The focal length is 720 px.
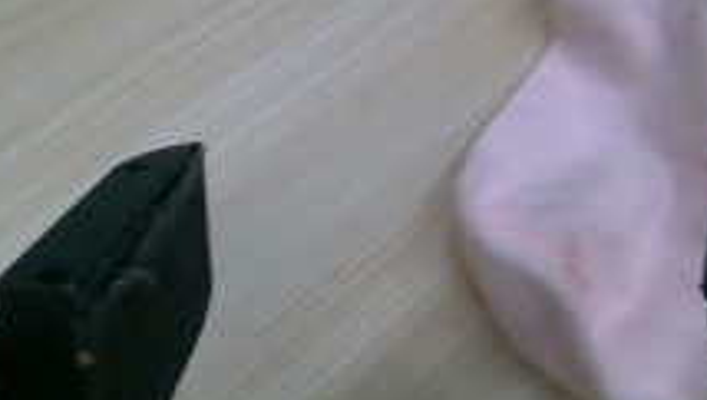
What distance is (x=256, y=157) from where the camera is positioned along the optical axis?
16.9 cm

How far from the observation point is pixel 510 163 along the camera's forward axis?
0.170 metres

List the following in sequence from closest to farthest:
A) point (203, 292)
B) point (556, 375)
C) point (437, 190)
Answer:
point (203, 292), point (556, 375), point (437, 190)

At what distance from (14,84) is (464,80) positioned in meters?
0.109

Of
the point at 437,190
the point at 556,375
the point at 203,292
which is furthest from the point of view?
the point at 437,190

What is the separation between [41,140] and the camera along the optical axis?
16.7 cm

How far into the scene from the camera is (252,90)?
0.581ft

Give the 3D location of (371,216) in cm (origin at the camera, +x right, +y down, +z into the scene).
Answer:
(0.5, 0.4, 16.4)

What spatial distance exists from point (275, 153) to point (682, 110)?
10.0cm

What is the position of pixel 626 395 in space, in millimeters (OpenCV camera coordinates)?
(54, 38, 140)

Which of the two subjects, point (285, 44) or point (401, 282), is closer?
point (401, 282)

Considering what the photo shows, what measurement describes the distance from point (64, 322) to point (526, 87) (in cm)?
14.0

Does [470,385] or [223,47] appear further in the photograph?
[223,47]

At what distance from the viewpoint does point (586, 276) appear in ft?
0.505

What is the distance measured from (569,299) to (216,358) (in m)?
0.073

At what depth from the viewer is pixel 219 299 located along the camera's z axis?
154 millimetres

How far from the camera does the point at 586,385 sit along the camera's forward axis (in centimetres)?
14.2

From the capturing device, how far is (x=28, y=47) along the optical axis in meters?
0.178

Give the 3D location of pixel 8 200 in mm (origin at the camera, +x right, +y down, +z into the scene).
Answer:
(-75, 0, 161)

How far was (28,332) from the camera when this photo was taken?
0.068m

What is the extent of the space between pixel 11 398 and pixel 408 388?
0.298ft

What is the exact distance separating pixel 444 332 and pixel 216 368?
1.86 inches

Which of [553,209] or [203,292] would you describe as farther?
[553,209]
